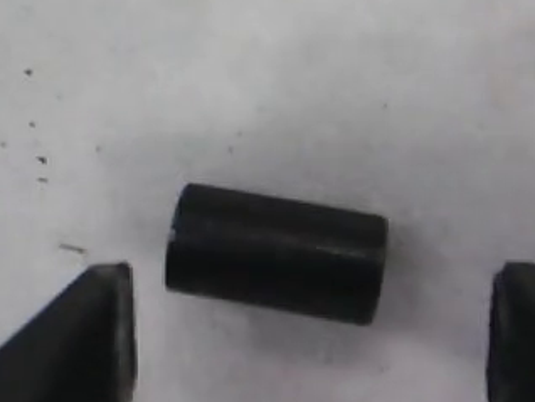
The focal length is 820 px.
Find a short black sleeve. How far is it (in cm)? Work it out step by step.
Location: (278, 254)
Endpoints: (170, 234), (382, 272)
Apparent span = √((382 - 170)² + (272 - 234)²) = 215 px
Real span ≈ 3.5 cm
Depth = focal length · real span / apparent span = 820 · 3.5 / 215 = 13.3 cm
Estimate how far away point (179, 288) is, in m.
0.14
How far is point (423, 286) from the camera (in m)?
0.14
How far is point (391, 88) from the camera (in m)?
0.14
